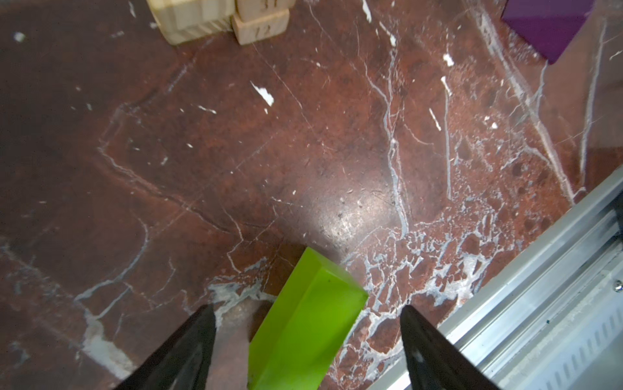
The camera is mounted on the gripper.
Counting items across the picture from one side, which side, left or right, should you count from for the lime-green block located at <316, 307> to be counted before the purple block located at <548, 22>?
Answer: left
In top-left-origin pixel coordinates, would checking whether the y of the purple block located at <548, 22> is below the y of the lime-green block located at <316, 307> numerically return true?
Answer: yes
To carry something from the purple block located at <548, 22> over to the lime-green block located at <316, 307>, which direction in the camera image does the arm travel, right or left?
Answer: left
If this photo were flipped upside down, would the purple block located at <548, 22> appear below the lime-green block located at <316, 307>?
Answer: yes
